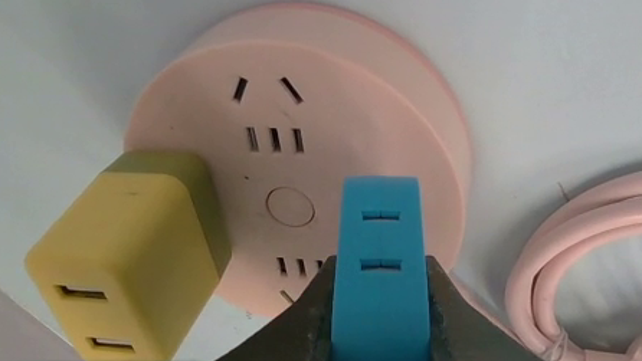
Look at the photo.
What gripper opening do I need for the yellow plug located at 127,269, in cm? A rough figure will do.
5 centimetres

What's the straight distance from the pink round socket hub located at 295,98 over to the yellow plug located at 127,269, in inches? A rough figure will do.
2 inches

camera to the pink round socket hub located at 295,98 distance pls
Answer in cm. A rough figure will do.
14 centimetres

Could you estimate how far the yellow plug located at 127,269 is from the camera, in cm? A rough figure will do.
13 centimetres

